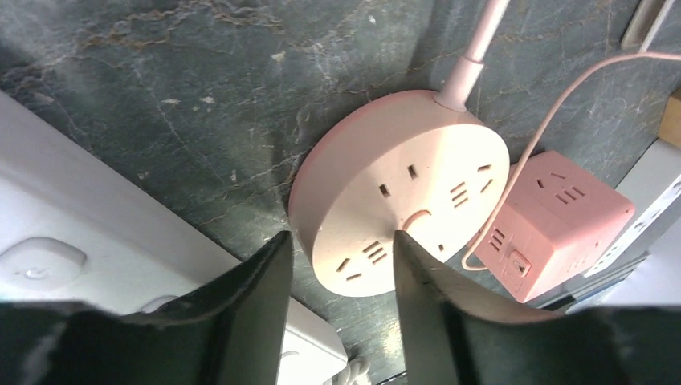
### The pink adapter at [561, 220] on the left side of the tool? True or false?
False.

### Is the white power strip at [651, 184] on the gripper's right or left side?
Right.

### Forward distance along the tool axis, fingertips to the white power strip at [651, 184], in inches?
4.5 inches.

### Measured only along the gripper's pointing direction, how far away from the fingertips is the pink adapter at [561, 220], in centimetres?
2.0 centimetres.

